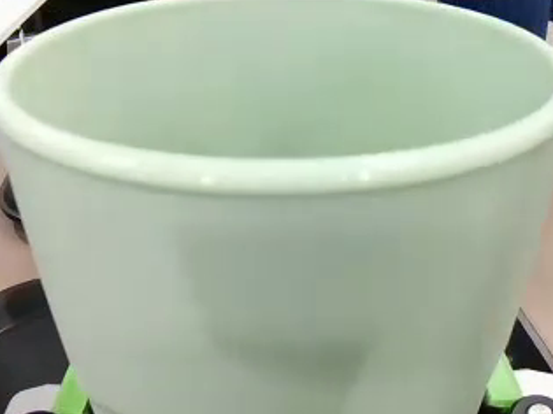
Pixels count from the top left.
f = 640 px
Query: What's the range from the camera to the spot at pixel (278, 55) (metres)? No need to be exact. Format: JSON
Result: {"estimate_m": 0.12}
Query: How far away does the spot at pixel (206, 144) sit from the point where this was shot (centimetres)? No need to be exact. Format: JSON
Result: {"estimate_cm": 13}
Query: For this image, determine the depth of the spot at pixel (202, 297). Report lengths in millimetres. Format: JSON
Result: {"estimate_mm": 65}
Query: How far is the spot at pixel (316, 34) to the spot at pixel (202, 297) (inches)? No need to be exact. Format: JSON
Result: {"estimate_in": 3}
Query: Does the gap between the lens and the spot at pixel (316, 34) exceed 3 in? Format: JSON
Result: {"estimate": true}
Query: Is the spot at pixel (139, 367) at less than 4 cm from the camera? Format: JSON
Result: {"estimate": false}
